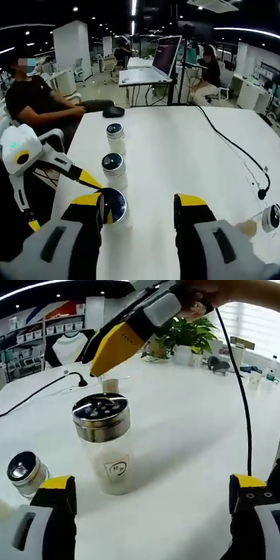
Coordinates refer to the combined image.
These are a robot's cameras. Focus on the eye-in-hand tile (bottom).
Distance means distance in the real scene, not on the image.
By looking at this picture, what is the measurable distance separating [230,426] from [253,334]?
2.132 m

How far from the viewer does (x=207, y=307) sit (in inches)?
4.88

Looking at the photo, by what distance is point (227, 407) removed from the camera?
1.216 ft

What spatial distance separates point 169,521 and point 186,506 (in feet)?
0.101

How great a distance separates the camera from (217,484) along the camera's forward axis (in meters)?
0.174

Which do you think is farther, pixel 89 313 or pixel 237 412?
pixel 89 313

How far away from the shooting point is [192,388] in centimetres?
48.9

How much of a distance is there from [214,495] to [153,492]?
0.087m

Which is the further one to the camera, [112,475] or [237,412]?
[237,412]

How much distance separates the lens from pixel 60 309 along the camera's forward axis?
3009 millimetres

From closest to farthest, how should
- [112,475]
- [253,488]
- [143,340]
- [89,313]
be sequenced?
[253,488] < [143,340] < [112,475] < [89,313]

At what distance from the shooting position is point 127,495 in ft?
0.565

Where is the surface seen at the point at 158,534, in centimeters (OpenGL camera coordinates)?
(1.7, -13.2, -12.4)

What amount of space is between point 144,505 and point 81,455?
13.6cm

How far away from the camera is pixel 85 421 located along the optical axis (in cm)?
10.6

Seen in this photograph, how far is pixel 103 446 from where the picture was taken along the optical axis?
0.398 feet

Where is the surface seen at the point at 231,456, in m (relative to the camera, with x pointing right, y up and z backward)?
(0.165, -0.069, -0.216)
